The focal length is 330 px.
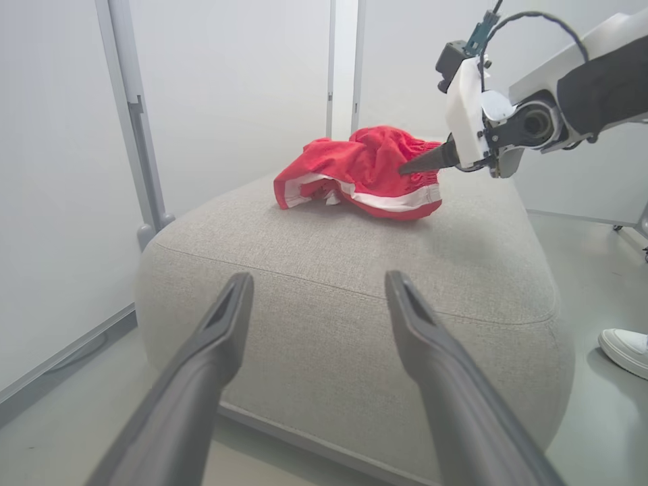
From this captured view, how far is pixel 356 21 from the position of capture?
1.271m

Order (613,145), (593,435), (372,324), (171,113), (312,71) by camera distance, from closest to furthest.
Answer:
(372,324)
(593,435)
(171,113)
(613,145)
(312,71)

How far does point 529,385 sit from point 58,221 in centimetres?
70.7

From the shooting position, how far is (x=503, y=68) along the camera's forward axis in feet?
3.673

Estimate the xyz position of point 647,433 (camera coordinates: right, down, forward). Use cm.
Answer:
(54.5, 32.2, 53.0)

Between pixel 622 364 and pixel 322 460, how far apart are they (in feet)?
2.062

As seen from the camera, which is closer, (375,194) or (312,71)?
(375,194)

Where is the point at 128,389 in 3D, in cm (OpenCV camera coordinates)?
(-36.1, 27.2, 60.5)

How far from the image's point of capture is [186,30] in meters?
0.726

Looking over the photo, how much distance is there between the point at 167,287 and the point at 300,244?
179mm

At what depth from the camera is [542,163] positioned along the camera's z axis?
1169mm

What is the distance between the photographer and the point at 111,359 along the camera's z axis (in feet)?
2.196

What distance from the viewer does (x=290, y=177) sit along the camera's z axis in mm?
432

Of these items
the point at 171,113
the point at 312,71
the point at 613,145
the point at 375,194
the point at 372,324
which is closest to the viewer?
the point at 372,324

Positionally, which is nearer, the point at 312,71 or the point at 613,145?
the point at 613,145

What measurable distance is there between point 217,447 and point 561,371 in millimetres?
485

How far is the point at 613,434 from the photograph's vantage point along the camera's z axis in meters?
0.530

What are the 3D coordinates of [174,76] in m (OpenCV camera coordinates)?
(-0.336, -0.374, 0.724)

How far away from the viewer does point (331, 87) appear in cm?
143.2

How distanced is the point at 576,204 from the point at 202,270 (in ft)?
4.382

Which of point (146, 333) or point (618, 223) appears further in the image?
point (618, 223)

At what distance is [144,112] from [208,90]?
0.215 m

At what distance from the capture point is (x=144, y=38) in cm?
63.4
